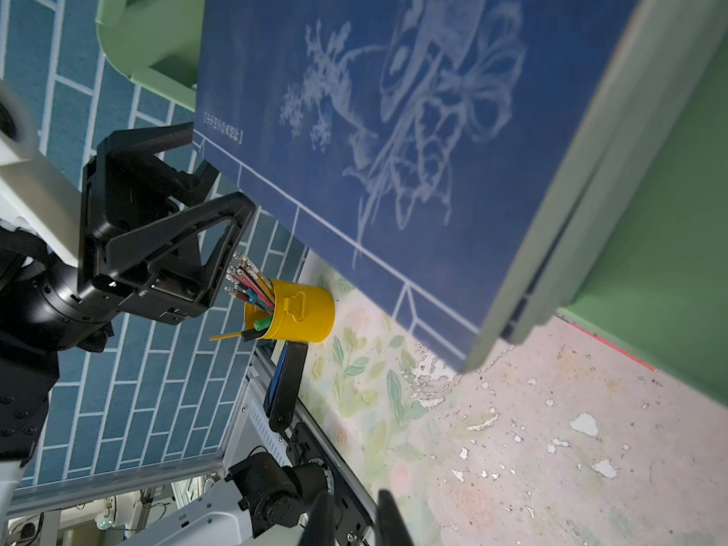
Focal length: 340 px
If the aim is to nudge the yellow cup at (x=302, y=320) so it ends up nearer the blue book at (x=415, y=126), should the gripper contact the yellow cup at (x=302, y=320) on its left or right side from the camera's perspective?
Left
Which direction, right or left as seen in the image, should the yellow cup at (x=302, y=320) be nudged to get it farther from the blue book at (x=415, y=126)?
Left
